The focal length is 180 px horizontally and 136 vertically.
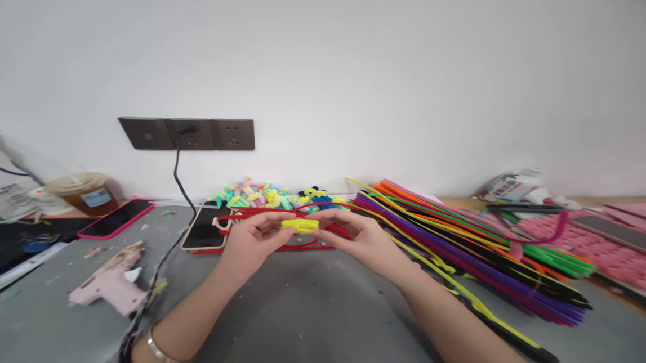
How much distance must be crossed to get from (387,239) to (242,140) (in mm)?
322

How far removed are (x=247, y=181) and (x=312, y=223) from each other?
0.775ft

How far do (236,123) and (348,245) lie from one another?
324 mm

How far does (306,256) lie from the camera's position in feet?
1.04

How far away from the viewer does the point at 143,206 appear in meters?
0.39

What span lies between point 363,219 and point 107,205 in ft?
1.88

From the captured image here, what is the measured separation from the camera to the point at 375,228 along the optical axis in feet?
0.81

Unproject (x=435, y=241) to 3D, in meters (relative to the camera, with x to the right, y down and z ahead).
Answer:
(0.175, 0.131, 0.360)

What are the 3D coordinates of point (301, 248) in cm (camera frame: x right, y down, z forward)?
(-4.2, 15.9, 32.4)

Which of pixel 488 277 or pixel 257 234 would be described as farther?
pixel 488 277

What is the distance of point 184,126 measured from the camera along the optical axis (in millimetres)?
271

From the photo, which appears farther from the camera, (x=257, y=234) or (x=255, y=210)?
(x=255, y=210)

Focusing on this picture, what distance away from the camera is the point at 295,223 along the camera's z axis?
0.794 feet

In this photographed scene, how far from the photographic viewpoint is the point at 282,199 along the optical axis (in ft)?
1.28

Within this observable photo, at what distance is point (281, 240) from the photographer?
0.705 feet

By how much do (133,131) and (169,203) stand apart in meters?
0.24

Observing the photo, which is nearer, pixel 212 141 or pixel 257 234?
pixel 257 234

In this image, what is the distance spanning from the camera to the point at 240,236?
0.669ft

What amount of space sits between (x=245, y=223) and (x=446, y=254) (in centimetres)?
32.4

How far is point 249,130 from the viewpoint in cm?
32.2

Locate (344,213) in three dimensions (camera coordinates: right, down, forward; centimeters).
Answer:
(2.5, 5.6, 25.5)
